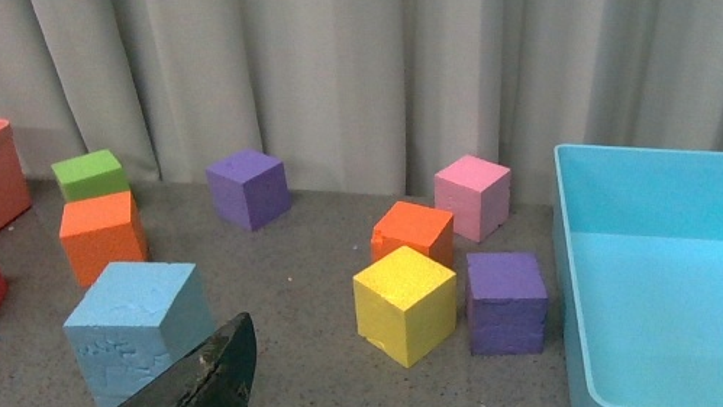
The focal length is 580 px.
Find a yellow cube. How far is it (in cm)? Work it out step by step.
Position in the image: (406, 293)
Opposite edges: (367, 339), (441, 265)
Size in pixels = √((441 − 367)² + (339 − 265)²) = 105 px
Actual size ≈ 8.7 cm
Depth = focal length × actual size ÷ size in pixels = 580 × 8.7 ÷ 105 = 48.1 cm
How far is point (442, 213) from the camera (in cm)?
53.5
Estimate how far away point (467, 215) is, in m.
0.604
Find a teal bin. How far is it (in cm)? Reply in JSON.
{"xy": [675, 242], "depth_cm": 60.7}
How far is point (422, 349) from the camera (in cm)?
46.1
